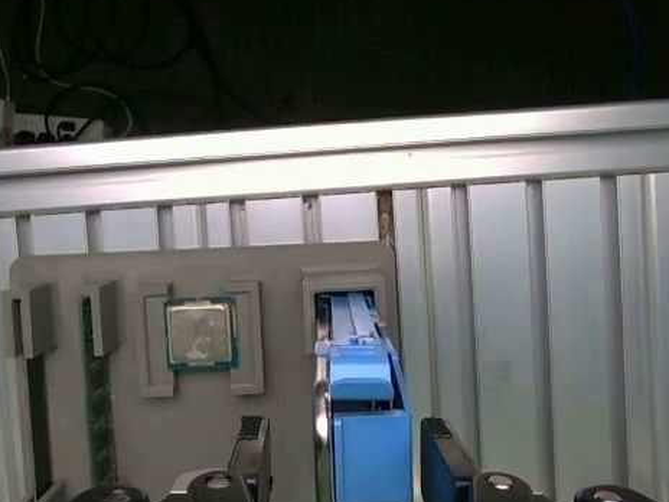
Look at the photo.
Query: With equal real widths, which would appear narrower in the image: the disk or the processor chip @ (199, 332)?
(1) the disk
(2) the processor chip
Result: 2
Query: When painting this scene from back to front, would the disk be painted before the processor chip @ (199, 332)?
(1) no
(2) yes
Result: 1
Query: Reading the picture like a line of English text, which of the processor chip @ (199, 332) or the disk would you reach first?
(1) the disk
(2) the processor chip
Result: 2
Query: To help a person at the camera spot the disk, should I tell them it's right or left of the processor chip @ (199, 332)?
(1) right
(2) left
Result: 1
